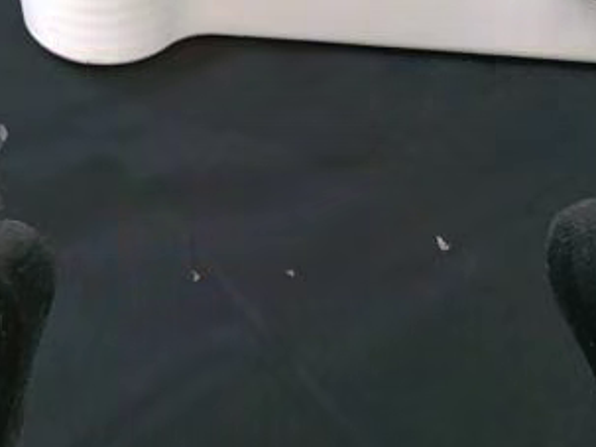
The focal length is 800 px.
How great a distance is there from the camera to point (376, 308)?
214mm

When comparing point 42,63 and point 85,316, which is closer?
point 85,316

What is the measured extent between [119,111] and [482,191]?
11.5 cm

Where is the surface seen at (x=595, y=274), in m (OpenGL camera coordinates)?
(0.034, -0.006, -0.094)

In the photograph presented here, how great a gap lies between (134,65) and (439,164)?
105mm

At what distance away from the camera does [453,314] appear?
0.703 feet

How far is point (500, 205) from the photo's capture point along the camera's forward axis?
0.239 metres

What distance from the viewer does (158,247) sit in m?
0.219

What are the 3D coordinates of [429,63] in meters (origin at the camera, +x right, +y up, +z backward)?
(0.046, 0.055, -0.274)

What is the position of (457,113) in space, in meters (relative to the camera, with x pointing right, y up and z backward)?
(0.052, 0.036, -0.261)

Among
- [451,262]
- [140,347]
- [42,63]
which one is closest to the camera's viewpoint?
[140,347]

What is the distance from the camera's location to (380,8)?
25.9 cm

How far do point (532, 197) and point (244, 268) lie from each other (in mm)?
89

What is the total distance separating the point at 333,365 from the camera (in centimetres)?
20.2

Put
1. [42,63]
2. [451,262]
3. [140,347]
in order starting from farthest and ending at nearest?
[42,63]
[451,262]
[140,347]

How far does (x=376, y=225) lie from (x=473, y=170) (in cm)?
3.9

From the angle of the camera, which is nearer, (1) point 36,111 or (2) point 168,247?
(2) point 168,247

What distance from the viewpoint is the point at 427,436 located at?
7.61 inches

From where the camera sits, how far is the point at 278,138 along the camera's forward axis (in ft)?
0.814

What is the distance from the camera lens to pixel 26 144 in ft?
0.779

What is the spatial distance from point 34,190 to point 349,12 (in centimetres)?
11.6

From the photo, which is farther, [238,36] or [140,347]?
[238,36]

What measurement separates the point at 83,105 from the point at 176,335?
0.288 feet
